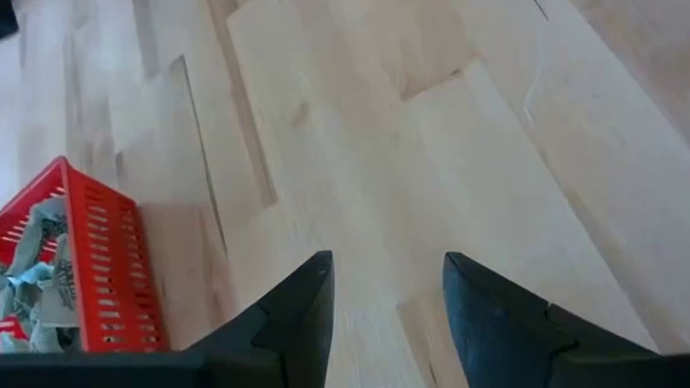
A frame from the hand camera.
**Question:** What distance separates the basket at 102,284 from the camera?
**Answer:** 0.22 metres

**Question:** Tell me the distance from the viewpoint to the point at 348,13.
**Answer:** 0.24 metres

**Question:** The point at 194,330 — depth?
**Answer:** 0.24 metres

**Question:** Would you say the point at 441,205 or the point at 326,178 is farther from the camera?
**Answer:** The point at 326,178

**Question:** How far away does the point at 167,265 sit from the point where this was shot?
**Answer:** 0.26 metres

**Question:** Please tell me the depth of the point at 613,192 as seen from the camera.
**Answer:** 0.16 metres

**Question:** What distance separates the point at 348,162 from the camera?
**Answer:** 0.22 metres

